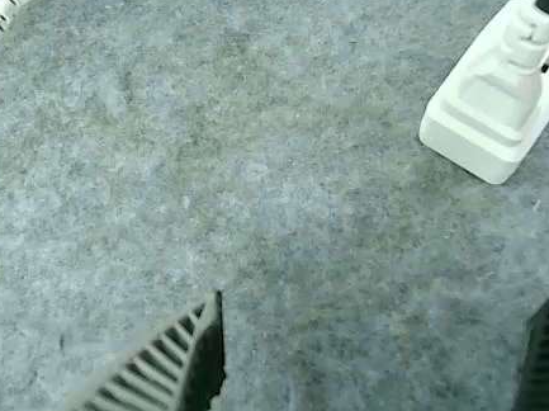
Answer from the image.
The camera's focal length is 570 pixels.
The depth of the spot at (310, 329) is 15 cm.
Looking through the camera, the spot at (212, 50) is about 18 cm away.
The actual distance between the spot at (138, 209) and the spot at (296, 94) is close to 6 cm.
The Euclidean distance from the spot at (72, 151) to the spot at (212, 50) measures 5 cm.
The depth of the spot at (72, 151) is 18 cm.
